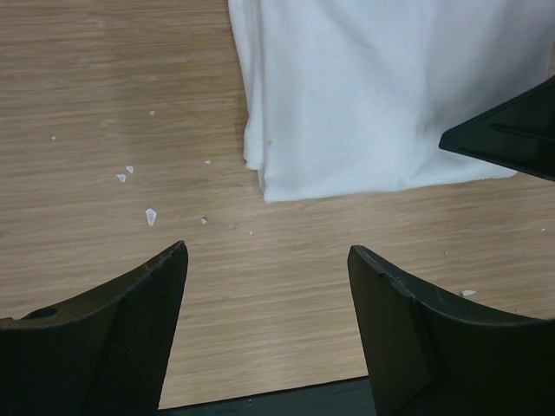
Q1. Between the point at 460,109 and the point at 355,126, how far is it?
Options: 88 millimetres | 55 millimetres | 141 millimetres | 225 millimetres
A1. 88 millimetres

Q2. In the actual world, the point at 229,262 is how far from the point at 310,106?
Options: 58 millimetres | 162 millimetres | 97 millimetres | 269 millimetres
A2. 162 millimetres

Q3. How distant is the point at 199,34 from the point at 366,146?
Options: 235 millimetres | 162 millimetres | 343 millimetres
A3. 162 millimetres

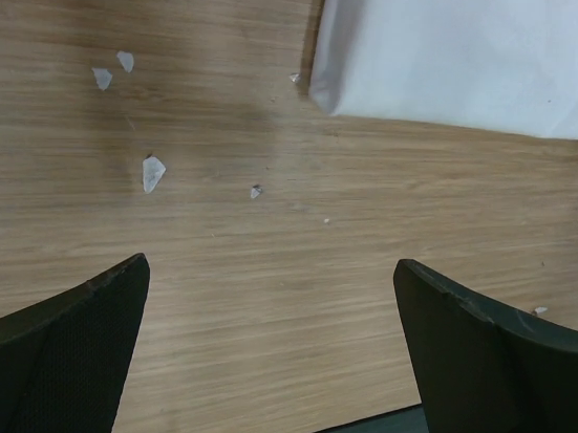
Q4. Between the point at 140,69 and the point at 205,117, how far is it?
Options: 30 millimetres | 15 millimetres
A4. 30 millimetres

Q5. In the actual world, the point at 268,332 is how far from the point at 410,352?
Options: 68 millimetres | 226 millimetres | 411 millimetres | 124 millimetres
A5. 124 millimetres

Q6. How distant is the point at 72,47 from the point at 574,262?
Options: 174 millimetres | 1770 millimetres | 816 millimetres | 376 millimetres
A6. 376 millimetres

